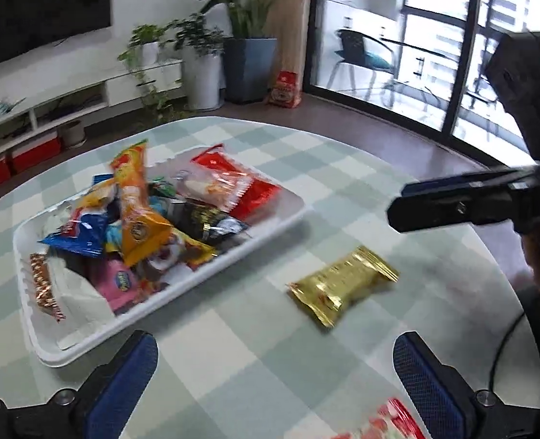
depth at the gold packet at (341, 286): 22.5 cm
depth at the surface at (477, 433): 4.7 cm
depth at the round checked table at (236, 401): 16.5 cm
depth at the white tray at (56, 357): 14.3 cm
